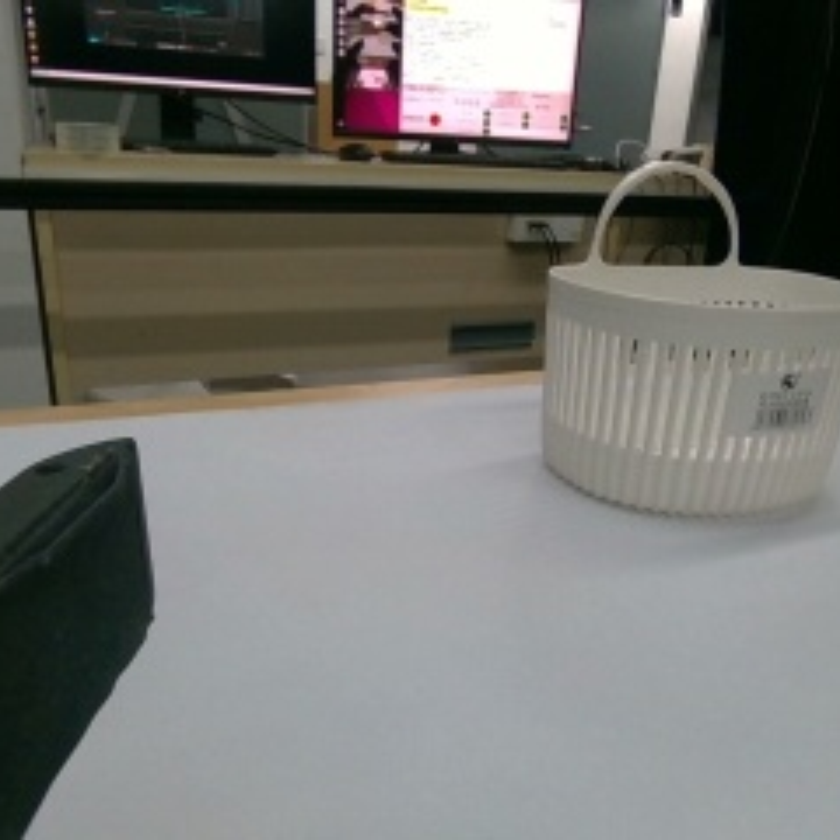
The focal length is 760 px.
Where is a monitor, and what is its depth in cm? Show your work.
Position in the image: (456, 68)
Edge pixels: (334, 75), (575, 75)
Apparent size = 575 - 334 = 241 px
Real size ≈ 60.4 cm
Distance from the camera = focal length × real size / apparent size = 760 × 60.4 / 241 = 190.5 cm
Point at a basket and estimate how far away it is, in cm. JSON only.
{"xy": [705, 355], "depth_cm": 32.3}
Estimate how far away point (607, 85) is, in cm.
465.5
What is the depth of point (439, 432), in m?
0.452
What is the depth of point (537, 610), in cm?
28.0
